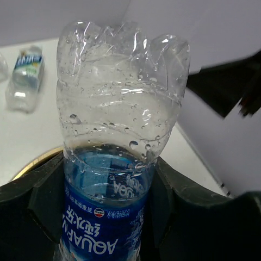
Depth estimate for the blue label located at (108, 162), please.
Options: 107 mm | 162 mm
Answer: 107 mm
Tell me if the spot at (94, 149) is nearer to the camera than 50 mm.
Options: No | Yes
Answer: No
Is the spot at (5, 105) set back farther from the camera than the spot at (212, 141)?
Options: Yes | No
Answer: No
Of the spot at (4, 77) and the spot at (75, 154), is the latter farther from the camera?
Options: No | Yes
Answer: No
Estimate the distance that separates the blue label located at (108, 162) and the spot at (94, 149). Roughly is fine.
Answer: 11 mm.
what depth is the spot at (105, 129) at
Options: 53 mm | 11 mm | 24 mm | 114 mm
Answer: 114 mm
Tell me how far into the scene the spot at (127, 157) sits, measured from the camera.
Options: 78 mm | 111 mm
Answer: 111 mm
